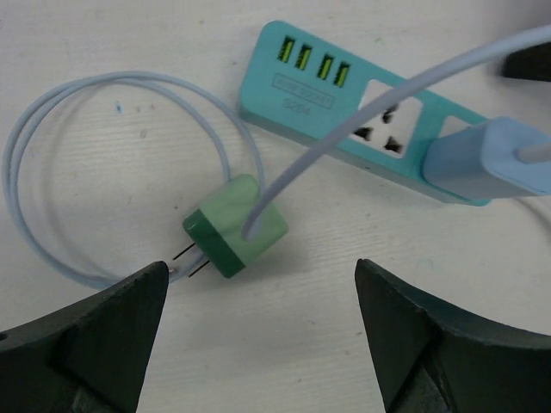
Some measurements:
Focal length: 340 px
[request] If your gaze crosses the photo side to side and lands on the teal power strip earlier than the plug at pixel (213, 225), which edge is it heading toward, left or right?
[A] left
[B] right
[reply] A
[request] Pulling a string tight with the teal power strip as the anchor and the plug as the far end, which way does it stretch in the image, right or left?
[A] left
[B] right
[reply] A
